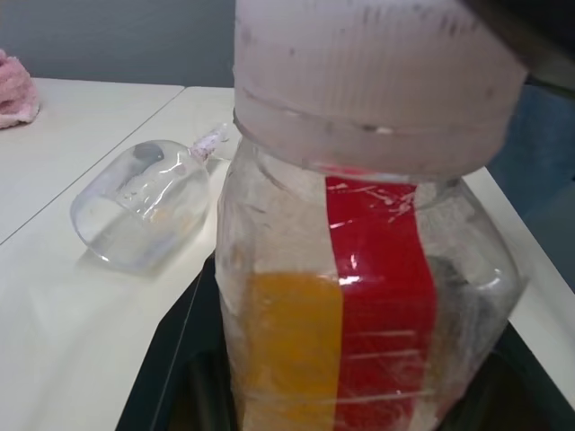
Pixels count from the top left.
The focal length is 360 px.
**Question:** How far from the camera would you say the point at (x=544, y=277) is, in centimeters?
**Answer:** I'd estimate 25.1 centimeters.

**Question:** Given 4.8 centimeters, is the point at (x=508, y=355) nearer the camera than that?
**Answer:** no

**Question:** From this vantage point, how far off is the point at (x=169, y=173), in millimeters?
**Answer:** The point at (x=169, y=173) sits about 253 millimeters away.

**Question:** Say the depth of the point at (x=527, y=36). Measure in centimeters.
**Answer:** Estimated at 7.2 centimeters.

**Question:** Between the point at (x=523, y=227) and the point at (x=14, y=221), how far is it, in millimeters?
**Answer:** approx 422 millimeters

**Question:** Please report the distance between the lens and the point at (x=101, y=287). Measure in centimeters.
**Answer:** Approximately 23.2 centimeters.

